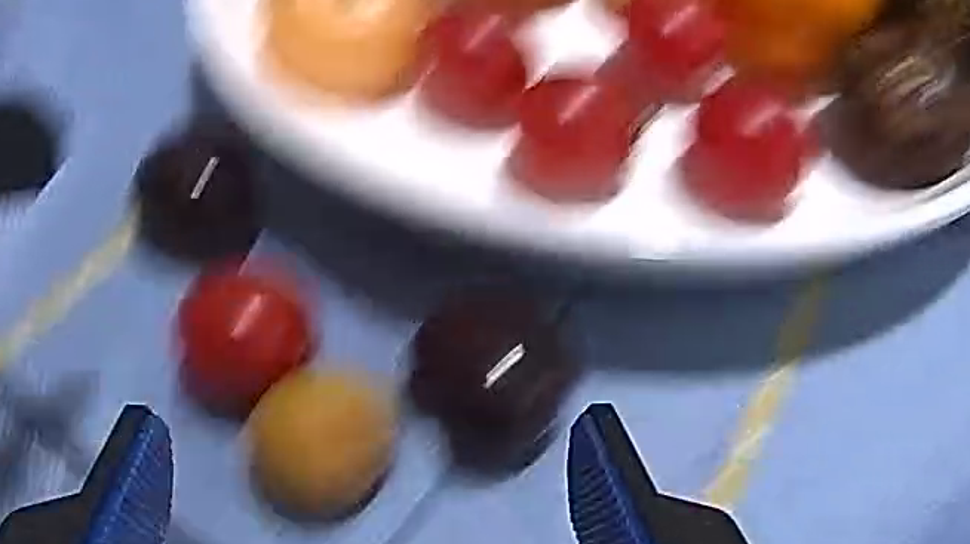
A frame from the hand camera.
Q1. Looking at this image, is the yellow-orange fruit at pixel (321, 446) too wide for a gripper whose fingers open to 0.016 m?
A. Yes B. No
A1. A

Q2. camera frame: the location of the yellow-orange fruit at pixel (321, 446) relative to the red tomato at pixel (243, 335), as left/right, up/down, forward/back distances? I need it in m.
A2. 0.016 m right, 0.018 m down and 0.017 m back

